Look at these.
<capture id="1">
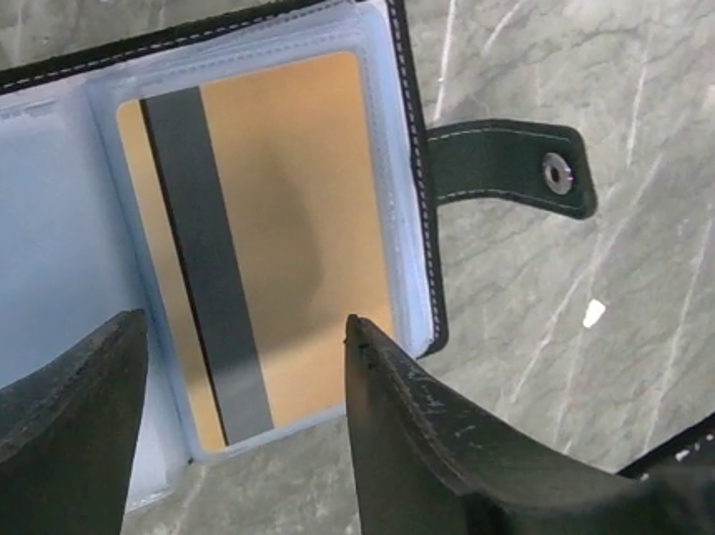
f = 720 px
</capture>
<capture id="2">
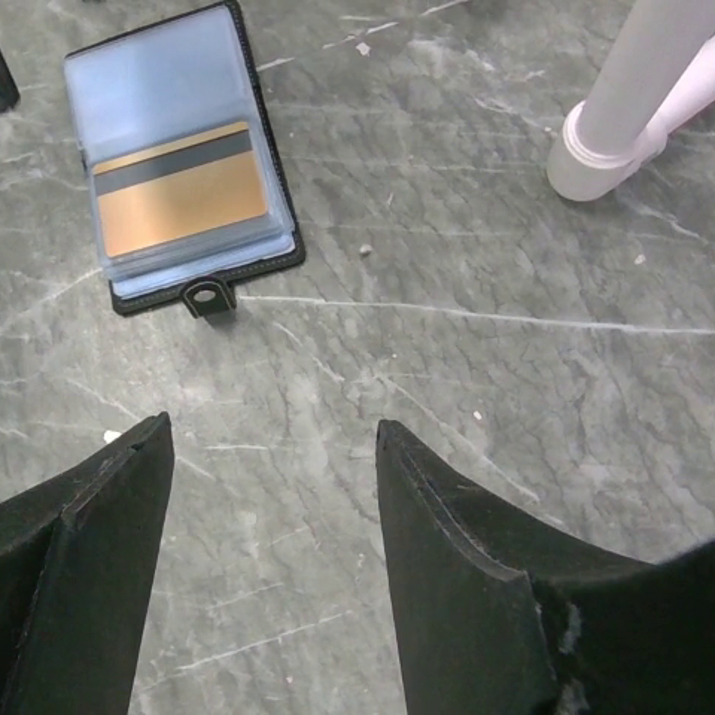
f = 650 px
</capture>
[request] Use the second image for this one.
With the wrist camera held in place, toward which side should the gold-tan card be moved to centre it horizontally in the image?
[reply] Right
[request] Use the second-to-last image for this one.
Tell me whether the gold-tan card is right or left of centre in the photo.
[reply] Left
